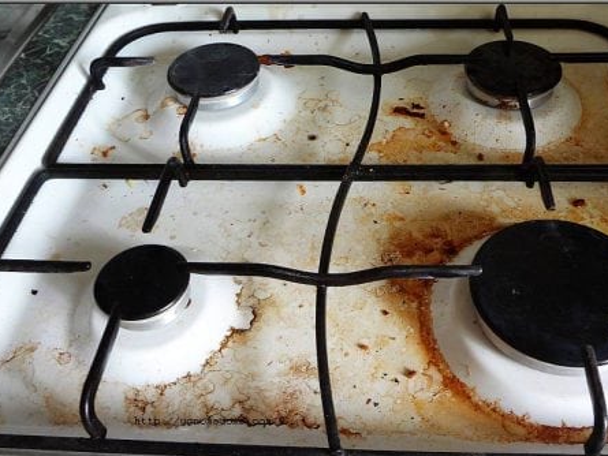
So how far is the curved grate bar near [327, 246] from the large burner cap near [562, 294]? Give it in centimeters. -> 14.1 cm
